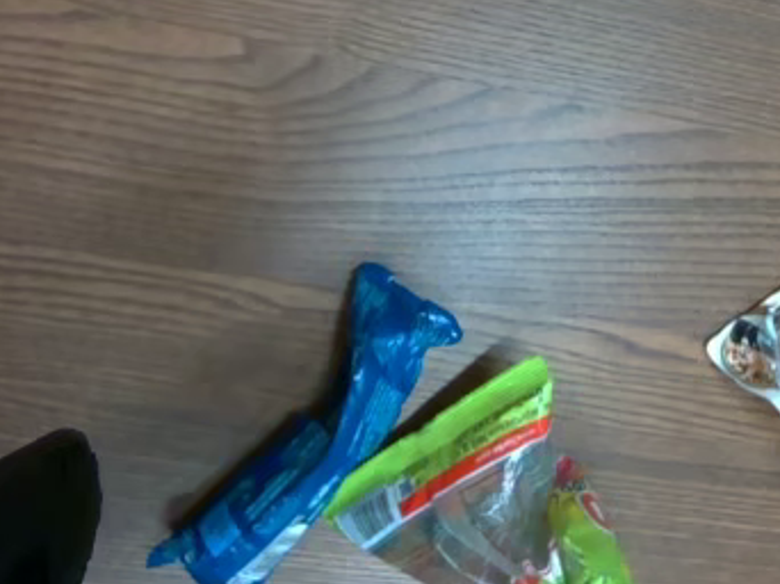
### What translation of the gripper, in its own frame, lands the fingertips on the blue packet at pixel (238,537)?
left: 11.2 cm; down: 21.3 cm; forward: 16.9 cm

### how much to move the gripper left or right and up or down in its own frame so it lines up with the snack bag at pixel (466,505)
left: 0.6 cm; down: 20.2 cm

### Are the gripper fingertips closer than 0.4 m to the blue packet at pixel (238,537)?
yes

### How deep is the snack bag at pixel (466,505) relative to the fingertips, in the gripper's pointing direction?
17.9 cm

